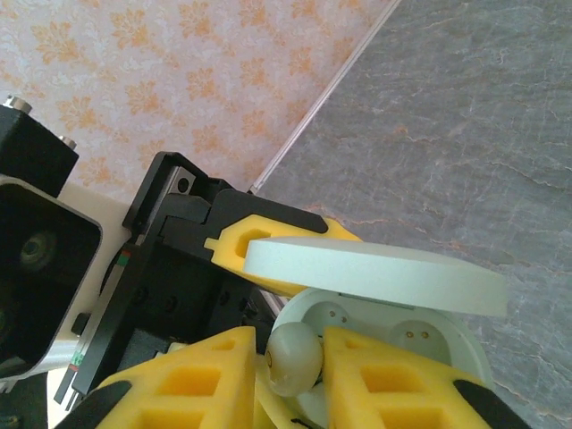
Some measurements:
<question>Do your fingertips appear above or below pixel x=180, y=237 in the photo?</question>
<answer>Below.</answer>
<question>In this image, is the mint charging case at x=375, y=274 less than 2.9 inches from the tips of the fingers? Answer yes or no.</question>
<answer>Yes.</answer>
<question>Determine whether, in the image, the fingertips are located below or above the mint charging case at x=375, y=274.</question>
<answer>Below.</answer>
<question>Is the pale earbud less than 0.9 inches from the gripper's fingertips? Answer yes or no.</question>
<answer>Yes.</answer>
